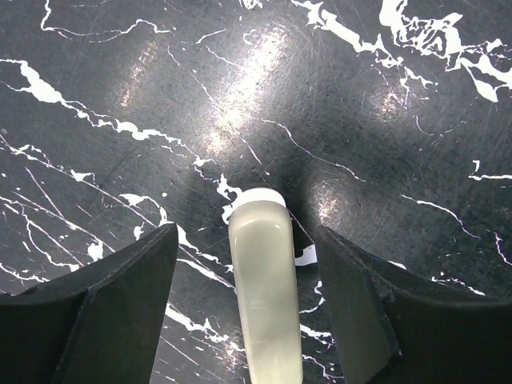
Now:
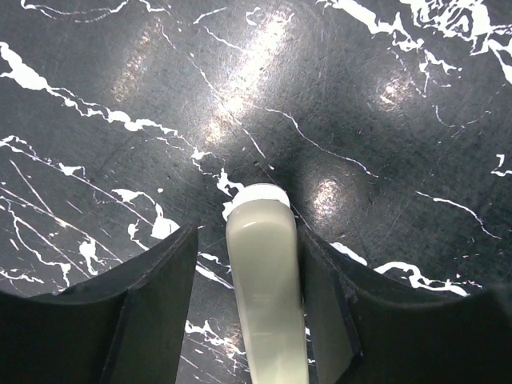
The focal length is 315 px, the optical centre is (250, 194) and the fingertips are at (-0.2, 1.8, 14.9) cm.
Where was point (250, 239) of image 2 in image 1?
[248, 236]
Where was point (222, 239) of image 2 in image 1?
[221, 240]
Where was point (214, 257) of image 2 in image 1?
[214, 257]
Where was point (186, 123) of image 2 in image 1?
[188, 133]
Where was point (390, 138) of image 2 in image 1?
[376, 145]
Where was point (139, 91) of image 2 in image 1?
[146, 104]
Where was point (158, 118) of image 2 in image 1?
[163, 128]
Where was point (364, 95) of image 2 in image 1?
[351, 107]
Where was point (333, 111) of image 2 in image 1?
[323, 122]
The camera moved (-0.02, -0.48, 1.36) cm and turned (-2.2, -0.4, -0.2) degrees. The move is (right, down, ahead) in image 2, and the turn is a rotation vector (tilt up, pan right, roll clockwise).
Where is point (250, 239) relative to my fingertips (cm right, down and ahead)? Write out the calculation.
In image 1: (248, 236)
Lens distortion: small
Without the rotation = (248, 236) rotated by (2.2, 0.4, 0.2) degrees = (250, 224)
Shift in y = 224 - 239 = -15 px
Pixels from centre = 224 - 194 = 30 px
Depth = (focal length * move down - pixels from centre * move ahead) / shift = (315 * (-0.48) - 30 * 1.36) / (-15) = (-151.2 - 40.8) / (-15) = -192 / (-15) = 12.8 cm
Right of the camera = (x - centre x) * depth / focal length = (250 - 250) * 12.8 / 315 = 0.0 cm
Down from the camera = (y - centre y) * depth / focal length = (239 - 194) * 12.8 / 315 = 1.8 cm
Offset = (right, down, depth) - fingertips = (0.0, 1.8, 12.8) - (-0.2, 1.8, 14.9) = (0.2, 0.0, -2.1) cm
Between the fingers? maybe
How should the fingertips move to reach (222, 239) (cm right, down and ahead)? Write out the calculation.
In image 1: (221, 240)
Lens distortion: small
Without the rotation = (221, 240) rotated by (2.2, 0.4, 0.2) degrees = (223, 228)
Shift in y = 228 - 239 = -11 px
Pixels from centre = 228 - 194 = 34 px
Depth = (focal length * move down - pixels from centre * move ahead) / shift = (315 * (-0.48) - 34 * 1.36) / (-11) = (-151.2 - 46.24) / (-11) = -197.44 / (-11) = 17.9 cm
Right of the camera = (x - centre x) * depth / focal length = (222 - 250) * 17.9 / 315 = -1.6 cm
Down from the camera = (y - centre y) * depth / focal length = (239 - 194) * 17.9 / 315 = 2.6 cm
Offset = (right, down, depth) - fingertips = (-1.6, 2.6, 17.9) - (-0.2, 1.8, 14.9) = (-1.4, 0.8, 3.0) cm
Between the fingers? no
